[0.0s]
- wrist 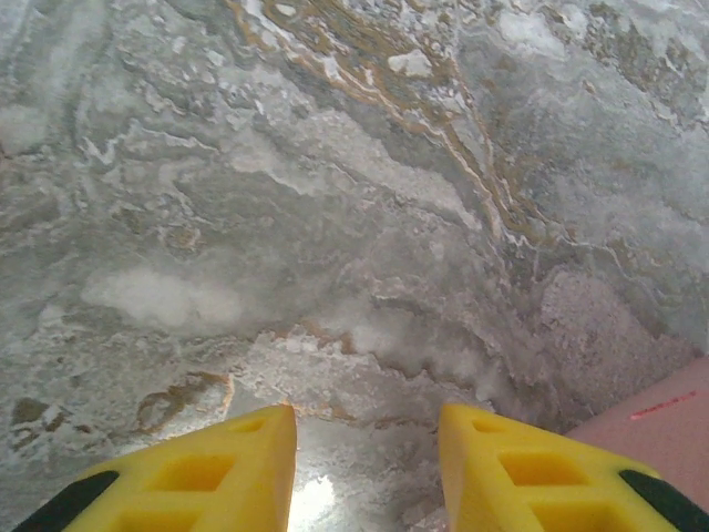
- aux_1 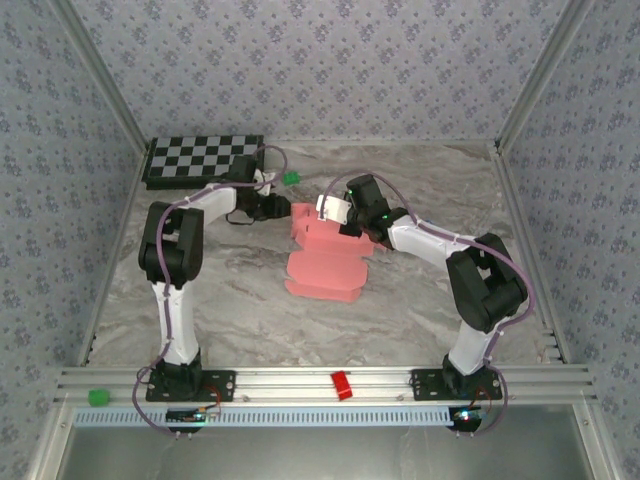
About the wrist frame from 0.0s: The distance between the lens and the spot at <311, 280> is 11.8 centimetres.
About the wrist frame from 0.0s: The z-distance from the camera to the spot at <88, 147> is 8.9 centimetres.
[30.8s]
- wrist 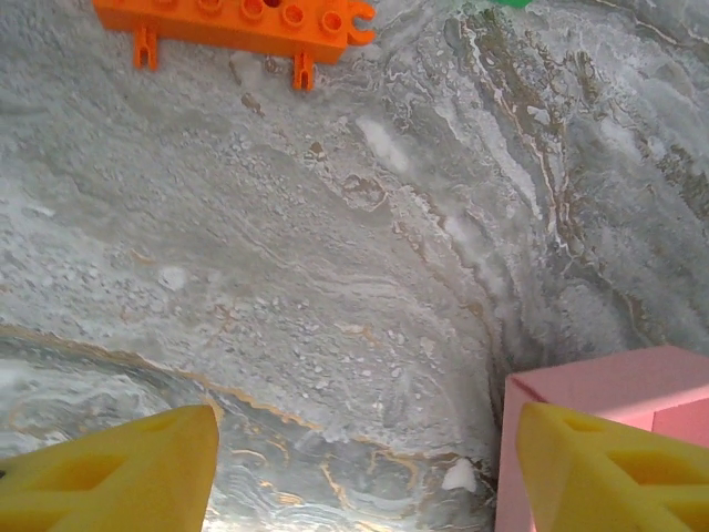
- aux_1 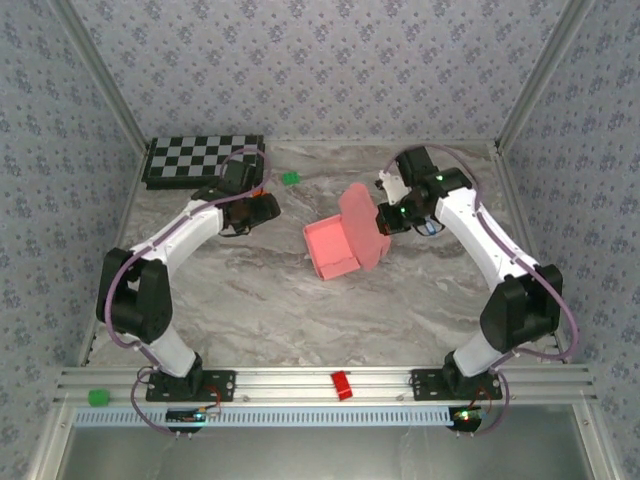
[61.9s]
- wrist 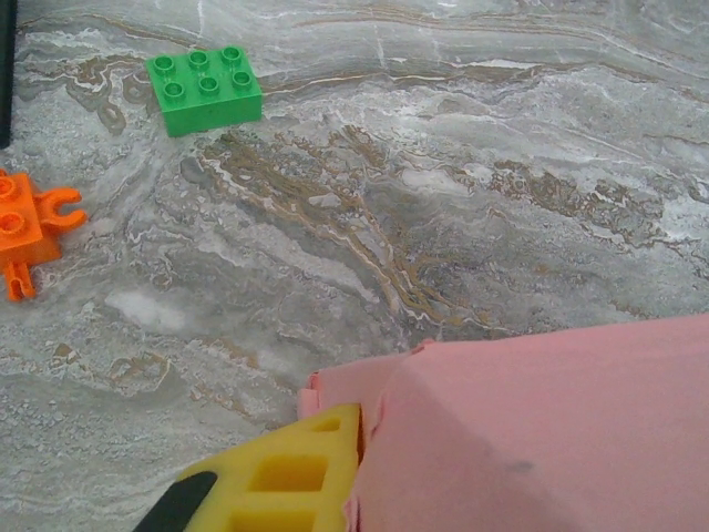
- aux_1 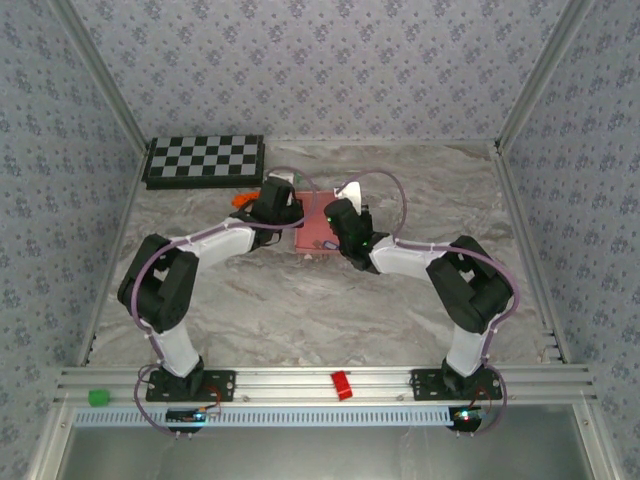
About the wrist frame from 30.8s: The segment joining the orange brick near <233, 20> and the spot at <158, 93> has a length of 4.3 centimetres.
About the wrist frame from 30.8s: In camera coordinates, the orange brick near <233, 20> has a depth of 16.9 centimetres.
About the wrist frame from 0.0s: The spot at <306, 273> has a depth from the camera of 11.7 centimetres.
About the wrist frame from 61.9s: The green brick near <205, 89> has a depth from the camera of 20.2 centimetres.
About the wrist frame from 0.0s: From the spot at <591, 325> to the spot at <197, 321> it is 16.6 centimetres.
